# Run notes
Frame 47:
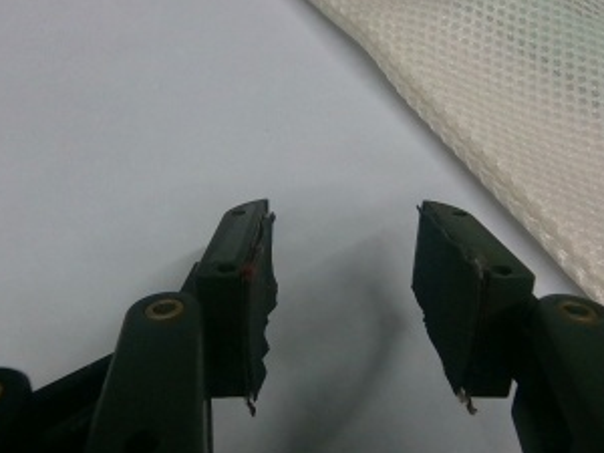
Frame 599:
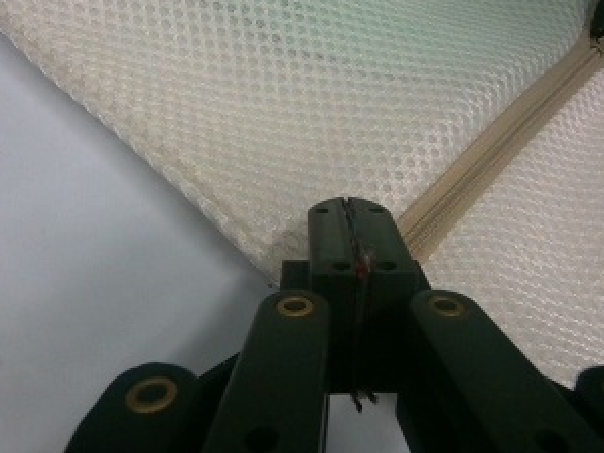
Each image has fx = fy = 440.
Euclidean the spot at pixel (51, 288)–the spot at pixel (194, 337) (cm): 4
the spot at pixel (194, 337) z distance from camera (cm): 10
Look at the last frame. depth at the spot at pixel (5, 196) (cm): 11
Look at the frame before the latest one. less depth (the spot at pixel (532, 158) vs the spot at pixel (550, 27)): spot at pixel (532, 158)
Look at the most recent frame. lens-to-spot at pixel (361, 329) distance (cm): 8
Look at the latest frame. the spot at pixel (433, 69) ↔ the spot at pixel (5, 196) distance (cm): 14
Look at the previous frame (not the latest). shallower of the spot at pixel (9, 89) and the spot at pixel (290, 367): spot at pixel (290, 367)
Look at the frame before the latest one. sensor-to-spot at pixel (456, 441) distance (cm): 10
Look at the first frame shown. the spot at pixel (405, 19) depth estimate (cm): 16
